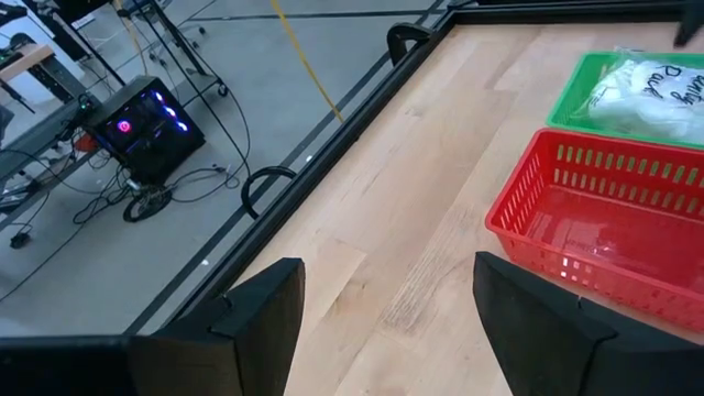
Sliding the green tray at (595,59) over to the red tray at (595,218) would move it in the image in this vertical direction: down.
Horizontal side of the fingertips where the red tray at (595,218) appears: right
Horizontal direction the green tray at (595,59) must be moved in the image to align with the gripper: left.
